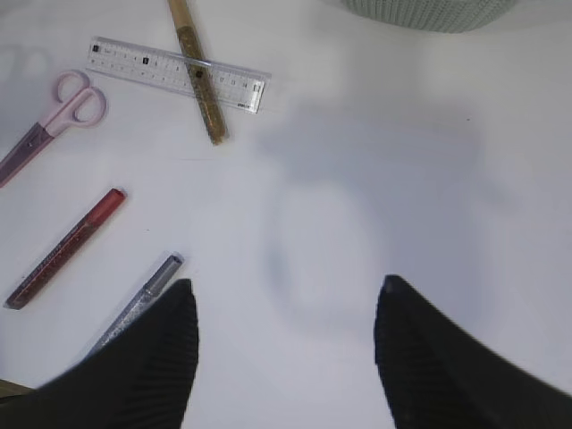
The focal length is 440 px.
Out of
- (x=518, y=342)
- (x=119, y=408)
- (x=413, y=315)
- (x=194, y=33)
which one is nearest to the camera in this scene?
(x=119, y=408)

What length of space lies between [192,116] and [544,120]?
26.8cm

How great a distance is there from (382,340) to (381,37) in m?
0.285

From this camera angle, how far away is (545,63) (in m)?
0.324

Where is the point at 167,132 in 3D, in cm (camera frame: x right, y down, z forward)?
(-9.9, -5.3, 36.2)

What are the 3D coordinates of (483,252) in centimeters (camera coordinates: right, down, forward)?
(14.2, 4.0, 32.1)

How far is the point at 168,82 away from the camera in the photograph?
360 millimetres

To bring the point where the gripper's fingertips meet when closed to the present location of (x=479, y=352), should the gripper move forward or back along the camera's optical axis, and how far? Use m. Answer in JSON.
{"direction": "back", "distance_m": 0.041}

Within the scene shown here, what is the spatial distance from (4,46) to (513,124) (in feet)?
1.404

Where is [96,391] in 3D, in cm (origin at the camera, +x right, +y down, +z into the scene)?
(-3.0, 3.1, 6.9)

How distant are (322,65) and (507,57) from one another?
137mm

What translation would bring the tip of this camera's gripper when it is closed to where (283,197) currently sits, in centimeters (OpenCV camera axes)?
(-0.2, -2.6, 22.4)

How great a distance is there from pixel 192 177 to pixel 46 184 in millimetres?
128

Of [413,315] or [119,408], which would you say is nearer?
[119,408]

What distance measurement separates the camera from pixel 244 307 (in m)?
0.343

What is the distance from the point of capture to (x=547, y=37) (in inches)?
12.79

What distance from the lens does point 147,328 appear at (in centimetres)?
9.0

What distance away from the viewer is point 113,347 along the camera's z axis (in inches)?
3.29

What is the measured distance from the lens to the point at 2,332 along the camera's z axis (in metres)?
0.371

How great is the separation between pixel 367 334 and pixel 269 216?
0.116m

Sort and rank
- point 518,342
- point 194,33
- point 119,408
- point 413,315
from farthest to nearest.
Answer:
point 194,33, point 518,342, point 413,315, point 119,408

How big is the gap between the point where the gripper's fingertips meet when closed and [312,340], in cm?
23.0

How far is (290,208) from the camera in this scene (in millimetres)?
343

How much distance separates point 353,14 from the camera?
346 millimetres

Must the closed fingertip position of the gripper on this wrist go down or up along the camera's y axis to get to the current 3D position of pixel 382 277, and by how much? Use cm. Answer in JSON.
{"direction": "down", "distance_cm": 3.5}

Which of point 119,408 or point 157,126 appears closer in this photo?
point 119,408
